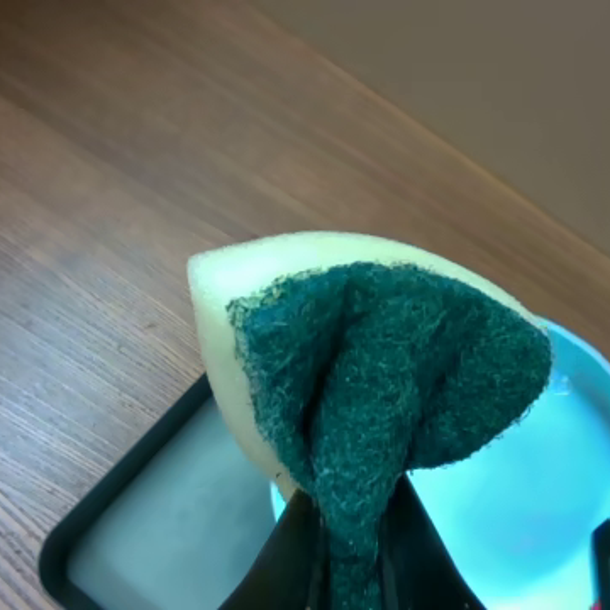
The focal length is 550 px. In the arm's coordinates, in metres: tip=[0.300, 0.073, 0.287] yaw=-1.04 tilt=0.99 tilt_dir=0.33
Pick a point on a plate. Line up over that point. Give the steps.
Plate: at (587, 468)
Where the gripper would land: (352, 500)
Gap right in the picture ≈ 0.166 m
Gap up in the picture ≈ 0.046 m
Picture right, in the arm's axes = (cos(yaw), sin(yaw)) = (cos(-1.04), sin(-1.04)) = (0.506, -0.862)
Picture up, in the arm's axes = (-sin(yaw), cos(yaw)) = (0.862, 0.506)
Move = gap right × picture right + gap up × picture up = 0.166 × (0.506, -0.862) + 0.046 × (0.862, 0.506) = (0.124, -0.120) m
Goal = tip + move = (0.300, 0.073) + (0.124, -0.120) = (0.424, -0.047) m
Distance to move = √(0.124² + (-0.120)²) = 0.173 m
Lined up already (within 0.02 m)? 0.173 ≥ 0.02, so no
